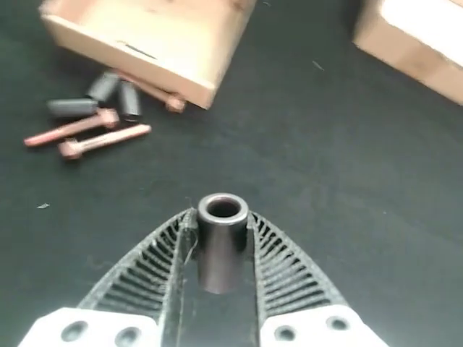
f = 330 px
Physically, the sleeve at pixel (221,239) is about 42 mm in length.
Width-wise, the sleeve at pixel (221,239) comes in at 18 mm.
